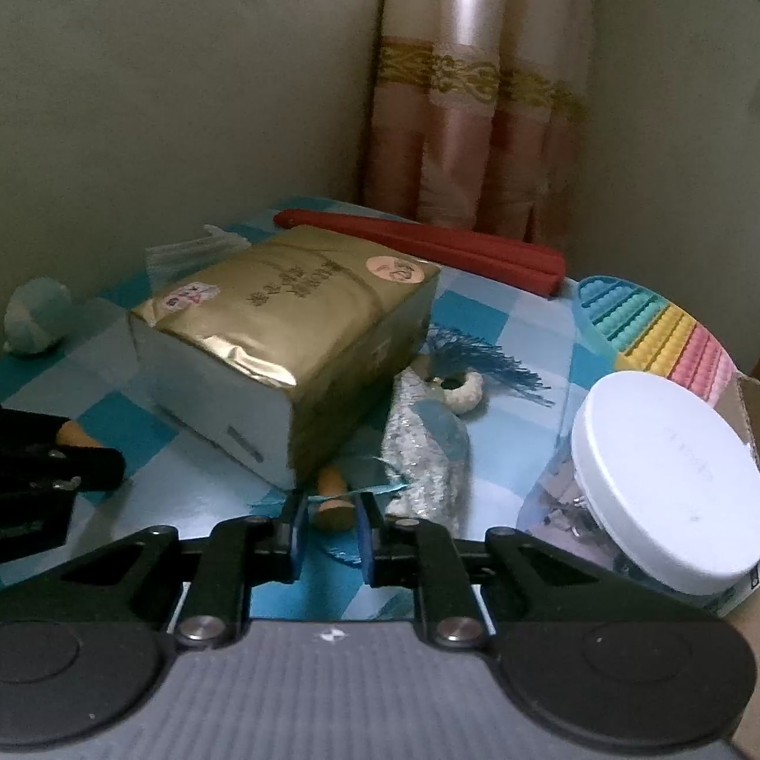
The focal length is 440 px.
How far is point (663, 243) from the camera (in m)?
0.751
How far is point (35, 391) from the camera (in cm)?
21.0
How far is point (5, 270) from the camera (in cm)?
21.4
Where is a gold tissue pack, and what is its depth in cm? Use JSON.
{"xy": [283, 328], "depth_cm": 16.5}
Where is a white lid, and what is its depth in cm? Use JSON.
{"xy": [662, 468], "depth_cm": 11.3}
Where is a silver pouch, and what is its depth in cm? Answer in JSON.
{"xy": [428, 451], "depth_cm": 16.6}
